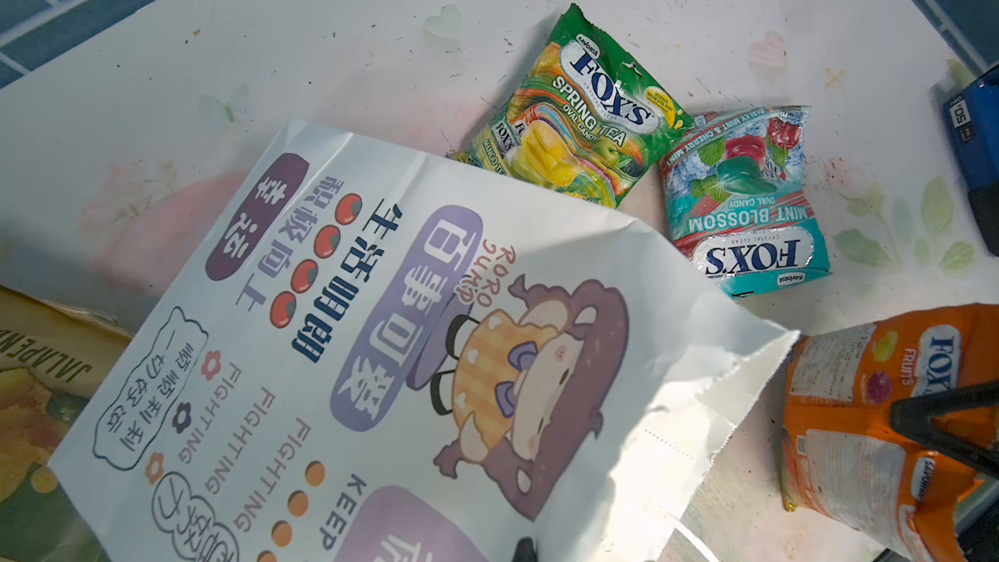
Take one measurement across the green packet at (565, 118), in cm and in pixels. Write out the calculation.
True size ≈ 11.4 cm
Opposite edges: (520, 84), (641, 176)
Size in the image = √((641 − 520)² + (176 − 84)²) = 152 px
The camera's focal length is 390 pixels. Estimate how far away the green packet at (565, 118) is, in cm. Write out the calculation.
Distance from the camera = focal length × true size ÷ size in the image = 390 × 11.4 ÷ 152 = 29.2 cm
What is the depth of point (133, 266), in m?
0.296
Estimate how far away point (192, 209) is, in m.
0.304
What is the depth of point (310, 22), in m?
0.328
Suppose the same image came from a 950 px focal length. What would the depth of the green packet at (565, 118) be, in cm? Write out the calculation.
Distance from the camera = focal length × true size ÷ size in the image = 950 × 11.4 ÷ 152 = 71.2 cm
